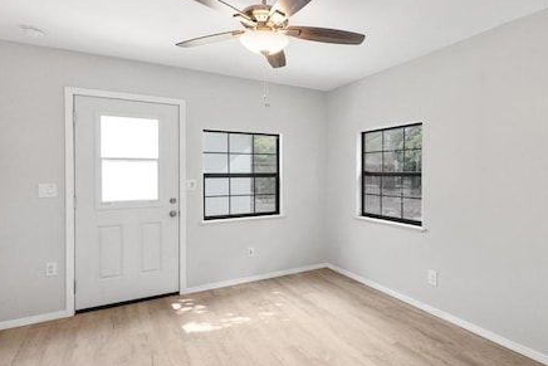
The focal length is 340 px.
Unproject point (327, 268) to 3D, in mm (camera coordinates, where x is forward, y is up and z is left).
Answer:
(4787, -1203, -777)

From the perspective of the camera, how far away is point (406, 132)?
3.66 metres

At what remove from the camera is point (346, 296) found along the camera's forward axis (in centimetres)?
377

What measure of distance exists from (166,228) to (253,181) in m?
1.20

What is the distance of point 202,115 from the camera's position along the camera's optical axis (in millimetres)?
4067

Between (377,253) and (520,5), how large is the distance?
276 centimetres

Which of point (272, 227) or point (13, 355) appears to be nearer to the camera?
point (13, 355)

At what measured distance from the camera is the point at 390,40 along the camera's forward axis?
2914 millimetres

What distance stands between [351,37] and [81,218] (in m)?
3.05

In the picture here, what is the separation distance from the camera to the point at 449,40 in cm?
286

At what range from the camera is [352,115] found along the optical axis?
14.1 ft

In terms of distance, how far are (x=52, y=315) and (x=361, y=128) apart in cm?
376

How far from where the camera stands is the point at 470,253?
9.32 feet

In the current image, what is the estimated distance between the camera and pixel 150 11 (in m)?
2.57

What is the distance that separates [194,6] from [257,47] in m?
0.71

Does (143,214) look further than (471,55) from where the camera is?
Yes

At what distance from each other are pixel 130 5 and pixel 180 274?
8.94 feet

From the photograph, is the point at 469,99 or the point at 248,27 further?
the point at 469,99

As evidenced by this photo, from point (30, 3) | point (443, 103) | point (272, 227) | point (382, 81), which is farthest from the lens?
point (272, 227)

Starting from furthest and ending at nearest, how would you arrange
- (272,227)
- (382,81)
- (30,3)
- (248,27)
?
1. (272,227)
2. (382,81)
3. (30,3)
4. (248,27)

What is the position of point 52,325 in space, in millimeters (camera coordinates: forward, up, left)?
(3369, -1283, 1983)

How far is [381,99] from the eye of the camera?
3812 millimetres

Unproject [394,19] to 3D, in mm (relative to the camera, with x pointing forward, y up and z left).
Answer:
(2502, 1258, -930)
